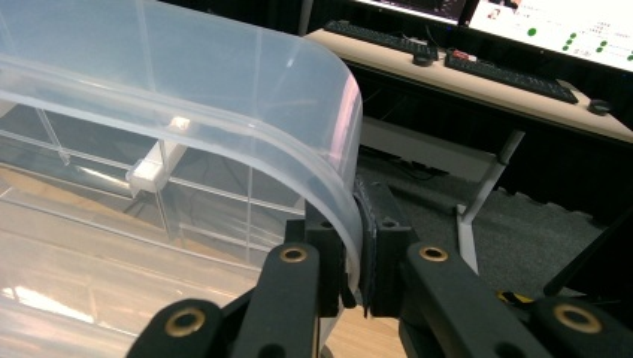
Q1. Please tell me the depth of the point at x=448, y=157 as seen from the camera. (in m) Digits only.
A1. 1.50

Q2. How far into the scene is the point at x=441, y=109, counting from the camera in m? Digits only.
A2. 1.71

Q3. What's the z-distance of the point at x=484, y=175 from the camera in m? Digits only.
A3. 1.48

Q4. How far is the point at x=544, y=58 from me, looking through this camera in m? Digits only.
A4. 1.29

